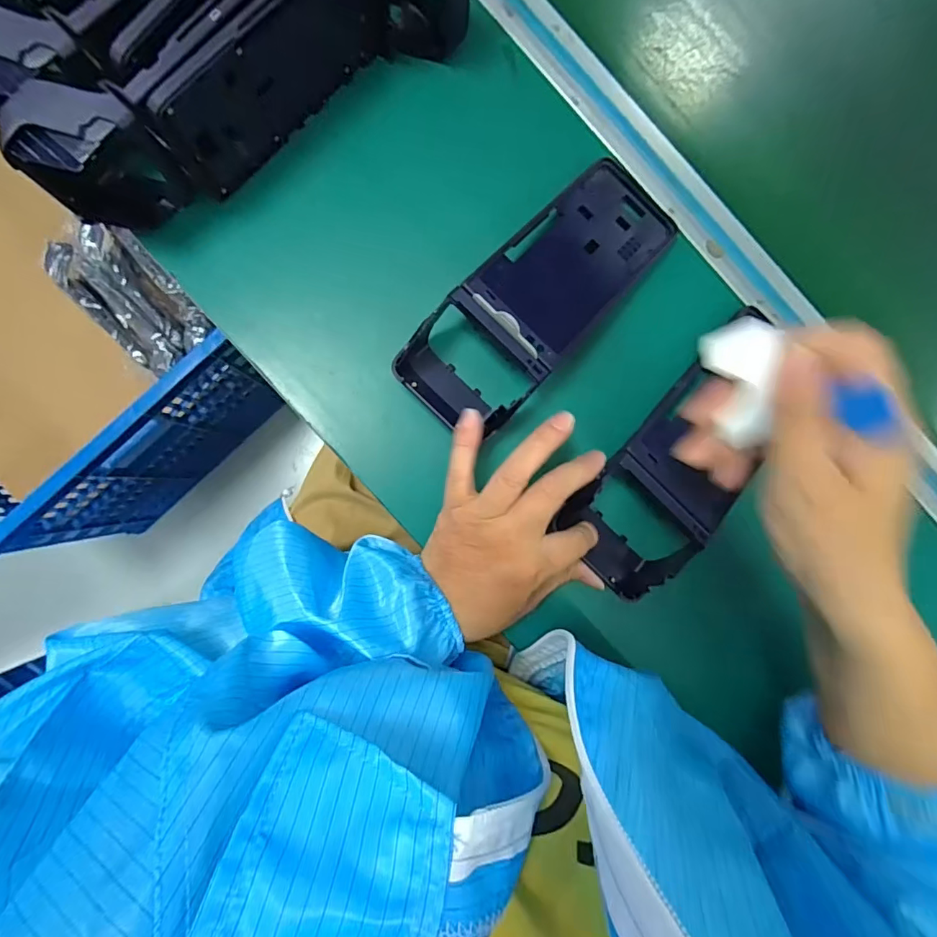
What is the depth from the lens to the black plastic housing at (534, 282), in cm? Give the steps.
Edge pixels: (639, 184), (427, 407)
Physical size parallel to the image plane ≈ 20.8 cm
Size in the image = √((639 − 427)² + (407 − 184)²) = 308 px
Focal length ≈ 490 px
Distance = focal length × physical size / size in the image = 490 × 20.8 / 308 = 33.1 cm
